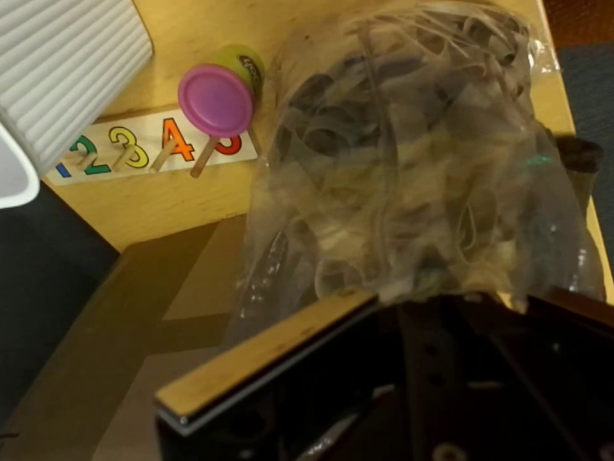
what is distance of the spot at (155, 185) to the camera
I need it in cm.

45.1 cm

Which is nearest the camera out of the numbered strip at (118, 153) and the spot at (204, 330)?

the spot at (204, 330)

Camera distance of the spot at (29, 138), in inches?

9.5 in

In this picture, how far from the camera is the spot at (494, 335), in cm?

10.0 cm

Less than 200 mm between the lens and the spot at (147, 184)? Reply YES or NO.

NO

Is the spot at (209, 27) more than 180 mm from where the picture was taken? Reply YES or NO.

YES

